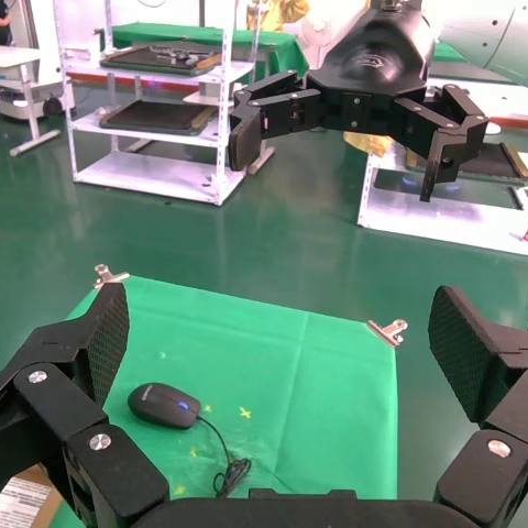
[INFO] the mouse width across (mm): 52
[INFO] the mouse length (mm): 101
